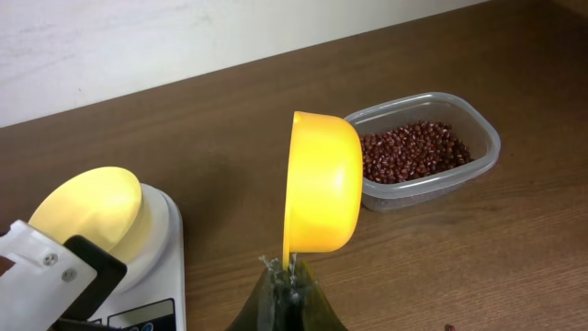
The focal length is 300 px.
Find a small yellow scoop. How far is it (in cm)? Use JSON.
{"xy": [325, 170], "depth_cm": 9.2}
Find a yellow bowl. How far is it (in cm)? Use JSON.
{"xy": [90, 210], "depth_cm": 34.8}
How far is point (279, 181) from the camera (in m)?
0.398
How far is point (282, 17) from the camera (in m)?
0.543
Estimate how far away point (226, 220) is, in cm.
37.2
